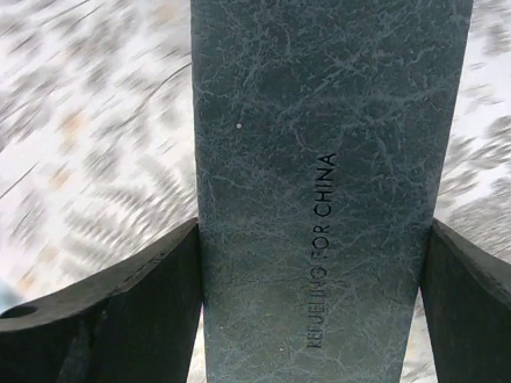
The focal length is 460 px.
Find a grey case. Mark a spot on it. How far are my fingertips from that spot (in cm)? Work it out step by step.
Where the fingertips would meet: pixel (309, 231), depth ≈ 14.9 cm
Grey case: pixel (329, 42), depth ≈ 11.0 cm
Ahead = object depth − fingertip depth = 11.0 − 14.9 = -3.9 cm
Right of the fingertips ≈ 0.5 cm
Down from the fingertips ≈ -5.1 cm
Distance = √(ahead² + right² + down²) = √((-3.9)² + 0.5² + (-5.1)²) = 6.4 cm
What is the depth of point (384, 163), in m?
0.122
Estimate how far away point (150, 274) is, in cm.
10.0
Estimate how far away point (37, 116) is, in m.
0.302
